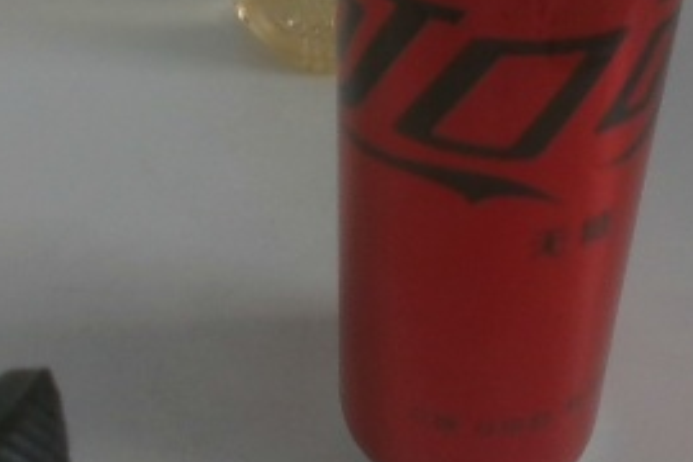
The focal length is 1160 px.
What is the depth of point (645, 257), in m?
0.299
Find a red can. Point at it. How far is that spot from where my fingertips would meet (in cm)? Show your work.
Where the fingertips would meet: pixel (397, 448), depth ≈ 11.9 cm
Red can: pixel (524, 96), depth ≈ 16.9 cm
Forward = object depth - fingertip depth = 16.9 - 11.9 = 5.0 cm
Right of the fingertips ≈ 2.0 cm
Down from the fingertips ≈ -3.8 cm
Total distance = √(forward² + right² + down²) = √(5.0² + 2.0² + (-3.8)²) = 6.6 cm
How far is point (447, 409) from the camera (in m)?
0.216
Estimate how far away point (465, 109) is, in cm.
17.2
